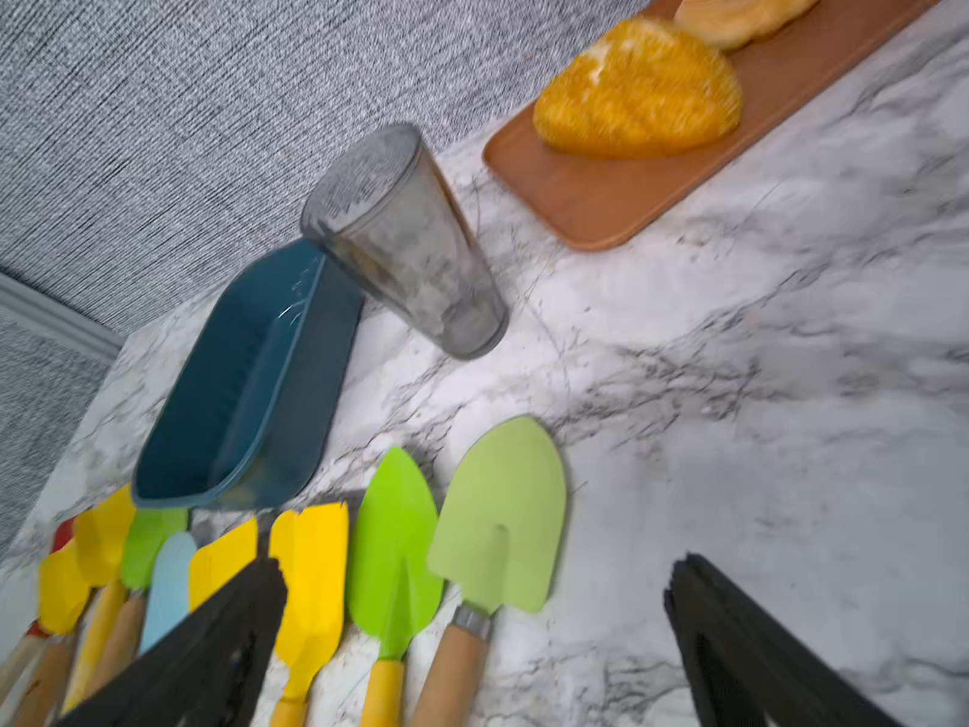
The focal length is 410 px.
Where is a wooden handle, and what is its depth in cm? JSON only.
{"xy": [456, 667], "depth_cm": 19.5}
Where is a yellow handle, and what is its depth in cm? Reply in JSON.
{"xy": [384, 692], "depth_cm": 21.0}
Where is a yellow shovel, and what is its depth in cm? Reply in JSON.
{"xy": [307, 538], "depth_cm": 28.2}
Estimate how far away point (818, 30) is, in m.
0.297
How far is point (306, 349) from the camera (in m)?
0.325
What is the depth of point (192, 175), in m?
0.548
